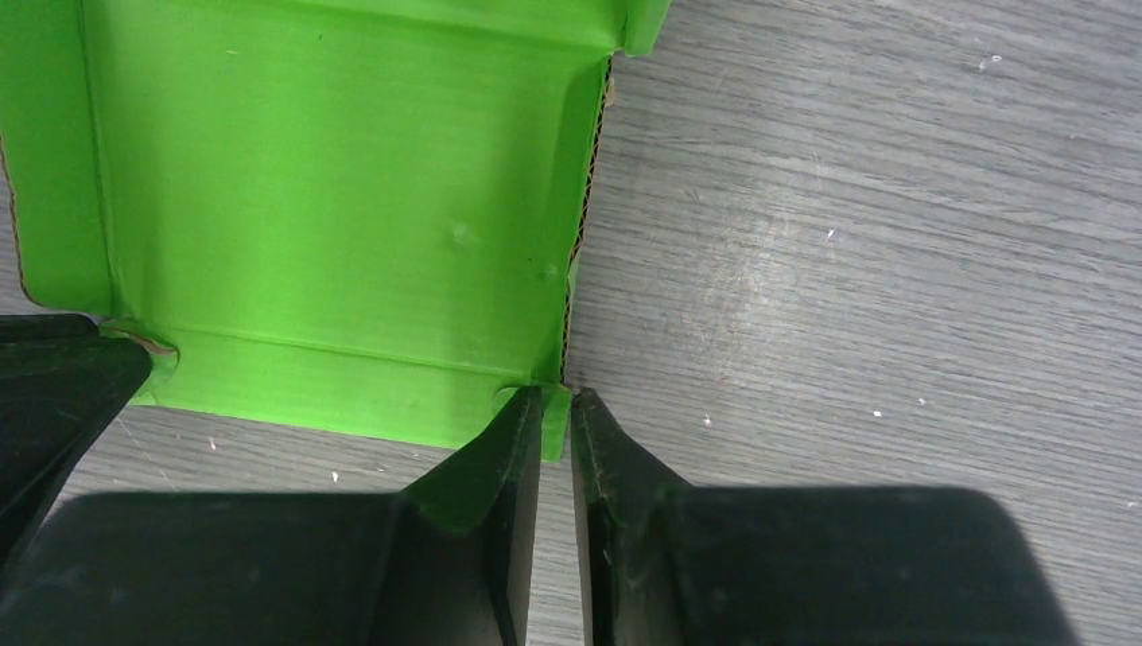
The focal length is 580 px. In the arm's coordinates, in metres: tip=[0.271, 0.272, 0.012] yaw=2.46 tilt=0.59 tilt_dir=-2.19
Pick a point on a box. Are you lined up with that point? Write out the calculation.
Box: pixel (299, 164)
Going straight down, the gripper lands at: (552, 398)
Offset right in the image ≈ -0.058 m
Offset up in the image ≈ 0.059 m
Image right, in the arm's axes = (cos(yaw), sin(yaw)) = (cos(2.46), sin(2.46)) = (-0.777, 0.630)
Image up, in the arm's axes = (-sin(yaw), cos(yaw)) = (-0.630, -0.777)
Move = offset right × image right + offset up × image up = -0.058 × (-0.777, 0.630) + 0.059 × (-0.630, -0.777) = (0.008, -0.082) m
New position = tip + move = (0.271, 0.272) + (0.008, -0.082) = (0.279, 0.190) m
Length of the move = √(0.008² + (-0.082)²) = 0.082 m
Lined up (within 0.02 m)? 0.082 ≥ 0.02, so no
